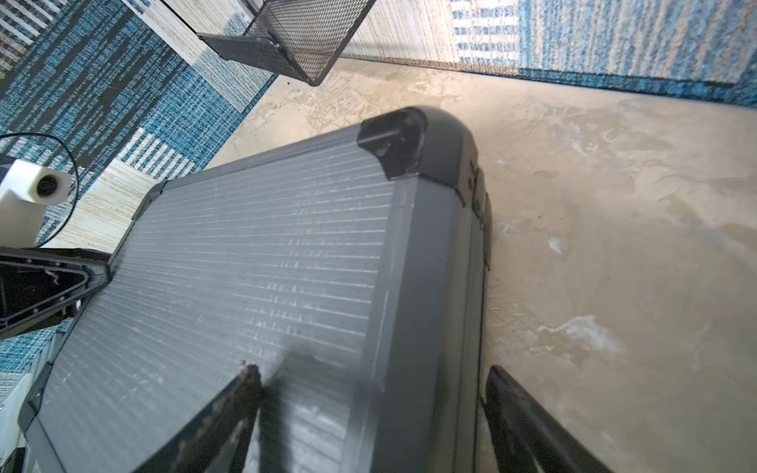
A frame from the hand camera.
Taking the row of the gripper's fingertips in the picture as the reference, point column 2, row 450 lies below it.
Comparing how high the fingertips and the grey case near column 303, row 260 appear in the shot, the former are lower.
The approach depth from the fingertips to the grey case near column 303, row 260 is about 4.3 centimetres.
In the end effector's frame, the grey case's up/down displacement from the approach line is 2.2 centimetres up.
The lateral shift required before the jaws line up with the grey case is 3.4 centimetres left.
